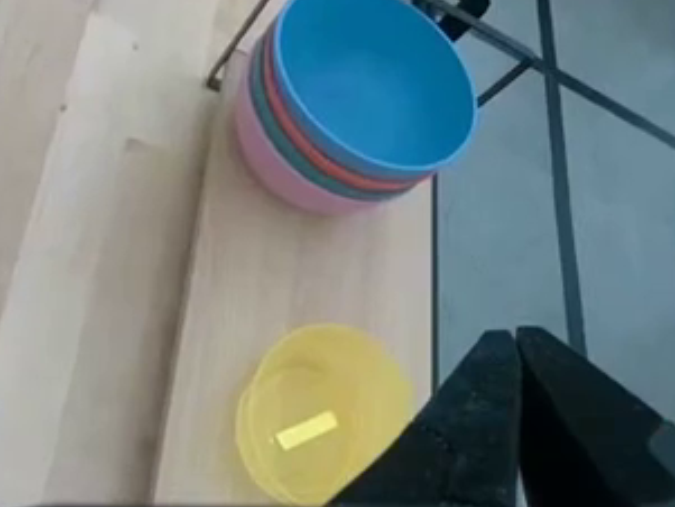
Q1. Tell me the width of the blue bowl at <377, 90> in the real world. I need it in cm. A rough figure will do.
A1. 15 centimetres

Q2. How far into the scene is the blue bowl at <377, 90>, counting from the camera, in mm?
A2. 537 millimetres, roughly.

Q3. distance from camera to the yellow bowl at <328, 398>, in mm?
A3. Maybe 497 millimetres.

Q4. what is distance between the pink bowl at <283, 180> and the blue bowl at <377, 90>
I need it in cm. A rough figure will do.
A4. My estimate is 11 centimetres.

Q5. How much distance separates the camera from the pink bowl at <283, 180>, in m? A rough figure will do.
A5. Roughly 0.48 metres from the viewpoint.

